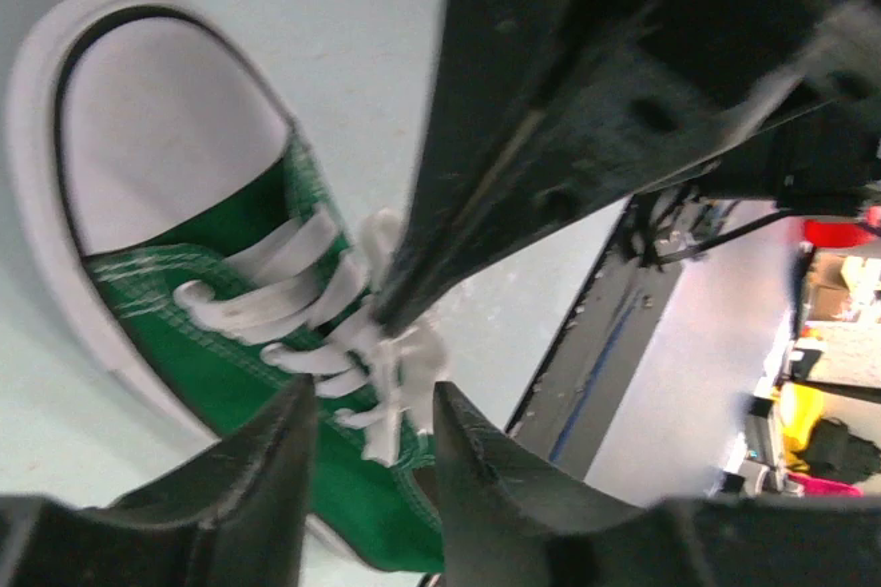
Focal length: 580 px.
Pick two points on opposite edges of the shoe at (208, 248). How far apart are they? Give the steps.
True span ≈ 19.9 cm
Opposite edges: (21, 51), (430, 482)
Apparent span = √((430 − 21)² + (482 − 51)²) = 594 px
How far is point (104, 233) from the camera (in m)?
0.15
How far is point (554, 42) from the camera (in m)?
0.09
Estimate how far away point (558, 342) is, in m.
0.40
